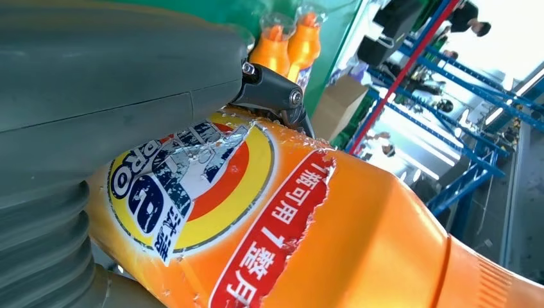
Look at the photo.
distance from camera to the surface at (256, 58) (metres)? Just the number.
0.501

